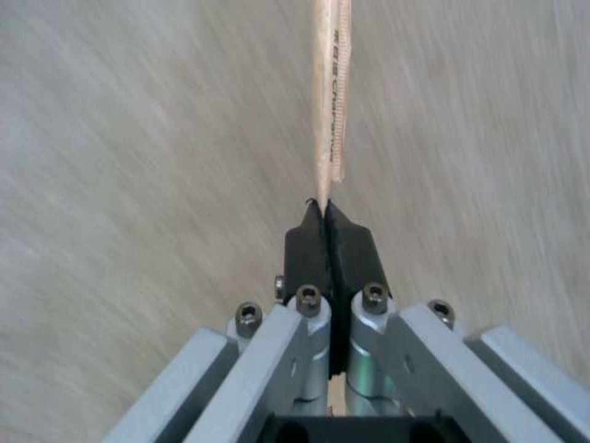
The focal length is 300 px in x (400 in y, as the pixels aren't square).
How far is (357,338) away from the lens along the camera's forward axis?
92 mm

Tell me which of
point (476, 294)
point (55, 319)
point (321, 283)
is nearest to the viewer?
point (321, 283)

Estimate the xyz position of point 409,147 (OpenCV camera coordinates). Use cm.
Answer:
(9.2, -4.4, 24.0)

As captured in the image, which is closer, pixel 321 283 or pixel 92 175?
pixel 321 283

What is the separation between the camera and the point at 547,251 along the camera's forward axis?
8.12 inches

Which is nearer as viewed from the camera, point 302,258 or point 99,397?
point 302,258

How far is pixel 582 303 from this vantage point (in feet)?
0.645

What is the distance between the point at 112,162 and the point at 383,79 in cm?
23.2

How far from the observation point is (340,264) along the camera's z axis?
10.7cm

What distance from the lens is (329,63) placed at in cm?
11.9

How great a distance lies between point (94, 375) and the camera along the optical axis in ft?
0.832

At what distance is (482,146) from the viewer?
230 mm

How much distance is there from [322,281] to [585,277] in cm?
21.1

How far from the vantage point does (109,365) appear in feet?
0.828

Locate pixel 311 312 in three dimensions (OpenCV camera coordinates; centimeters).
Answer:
(0.5, 2.1, 8.9)

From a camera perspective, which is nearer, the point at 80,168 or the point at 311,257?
the point at 311,257

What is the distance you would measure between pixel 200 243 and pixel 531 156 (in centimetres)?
26.4

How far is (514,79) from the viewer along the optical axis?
9.23 inches

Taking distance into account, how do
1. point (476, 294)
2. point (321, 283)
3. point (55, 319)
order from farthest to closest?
point (55, 319) > point (476, 294) > point (321, 283)

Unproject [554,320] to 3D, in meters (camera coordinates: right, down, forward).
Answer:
(0.176, 0.051, 0.199)

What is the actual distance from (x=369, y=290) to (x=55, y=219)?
10.86 inches

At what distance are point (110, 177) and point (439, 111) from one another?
275mm

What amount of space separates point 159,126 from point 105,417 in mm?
187
